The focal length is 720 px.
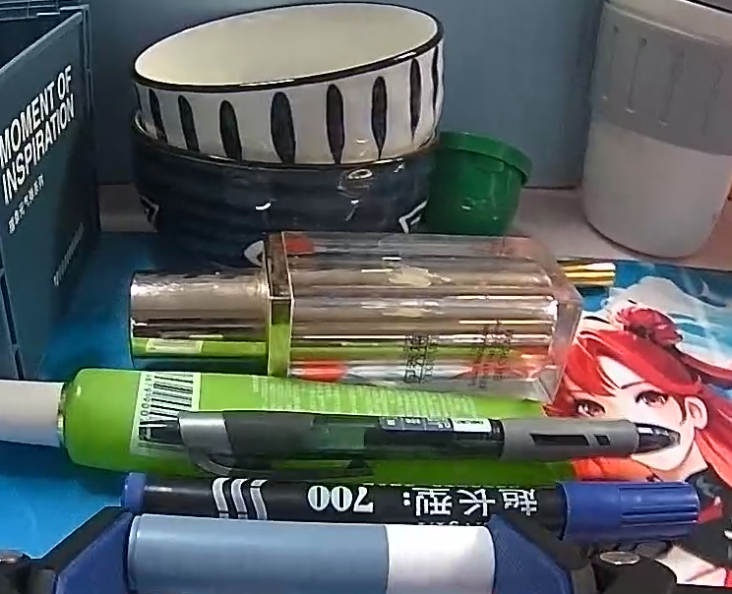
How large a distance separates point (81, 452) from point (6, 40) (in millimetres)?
153

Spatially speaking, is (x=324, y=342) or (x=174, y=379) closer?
(x=174, y=379)

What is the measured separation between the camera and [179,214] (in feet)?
0.772

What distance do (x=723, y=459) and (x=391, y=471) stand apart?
0.366 ft

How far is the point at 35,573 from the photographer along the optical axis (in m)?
0.090

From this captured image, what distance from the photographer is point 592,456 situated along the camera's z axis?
17.5 cm

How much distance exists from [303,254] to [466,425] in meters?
0.069

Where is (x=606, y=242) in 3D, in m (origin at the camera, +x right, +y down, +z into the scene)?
(0.111, -0.026, 0.326)

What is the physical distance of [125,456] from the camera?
0.522 feet

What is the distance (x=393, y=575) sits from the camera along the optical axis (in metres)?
0.128

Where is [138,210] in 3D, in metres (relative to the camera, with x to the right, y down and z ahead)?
(-0.093, -0.036, 0.290)

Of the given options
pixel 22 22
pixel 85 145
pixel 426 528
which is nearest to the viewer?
pixel 426 528

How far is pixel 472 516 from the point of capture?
14.4cm

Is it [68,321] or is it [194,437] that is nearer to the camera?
[194,437]

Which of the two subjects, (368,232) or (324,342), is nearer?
(324,342)

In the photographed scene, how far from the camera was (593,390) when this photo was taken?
0.749 ft

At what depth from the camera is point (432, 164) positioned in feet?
0.840

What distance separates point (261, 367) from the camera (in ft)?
0.631

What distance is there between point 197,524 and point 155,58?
18.3 cm

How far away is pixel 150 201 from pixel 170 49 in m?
0.063

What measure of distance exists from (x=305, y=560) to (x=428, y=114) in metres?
0.158

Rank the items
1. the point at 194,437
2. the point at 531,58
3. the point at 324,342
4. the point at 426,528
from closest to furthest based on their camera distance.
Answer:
the point at 426,528 < the point at 194,437 < the point at 324,342 < the point at 531,58

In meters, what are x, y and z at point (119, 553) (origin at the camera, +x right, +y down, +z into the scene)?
(-0.043, 0.044, 0.117)
